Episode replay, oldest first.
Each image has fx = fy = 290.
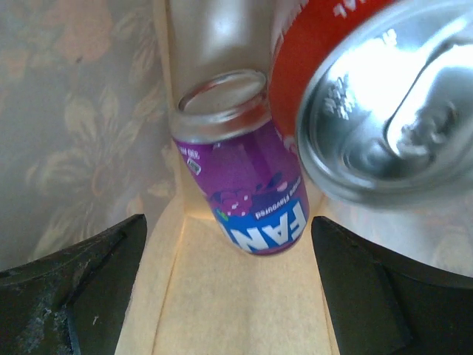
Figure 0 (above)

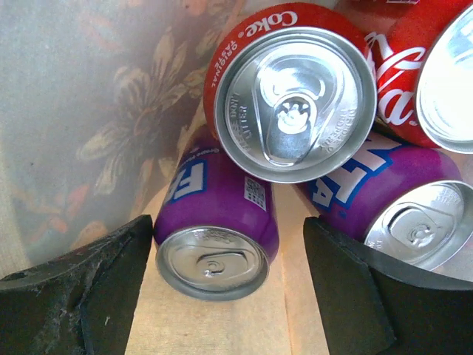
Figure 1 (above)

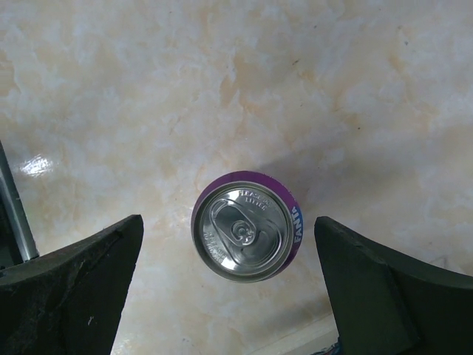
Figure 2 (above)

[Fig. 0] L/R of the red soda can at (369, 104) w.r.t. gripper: right
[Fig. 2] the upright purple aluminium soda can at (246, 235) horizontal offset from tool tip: 0.4 in to the right
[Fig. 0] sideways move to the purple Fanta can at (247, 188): 0.4 in to the right
